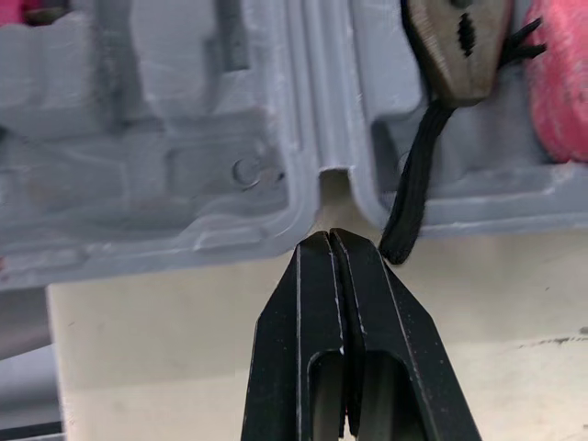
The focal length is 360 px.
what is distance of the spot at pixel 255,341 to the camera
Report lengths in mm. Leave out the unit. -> 61
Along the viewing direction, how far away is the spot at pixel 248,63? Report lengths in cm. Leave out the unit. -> 10.1
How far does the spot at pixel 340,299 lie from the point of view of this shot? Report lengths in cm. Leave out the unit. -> 6.6
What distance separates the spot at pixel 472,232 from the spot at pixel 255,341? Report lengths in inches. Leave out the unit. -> 2.4
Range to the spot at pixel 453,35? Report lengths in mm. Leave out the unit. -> 97
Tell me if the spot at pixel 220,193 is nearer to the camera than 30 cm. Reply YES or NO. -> YES.
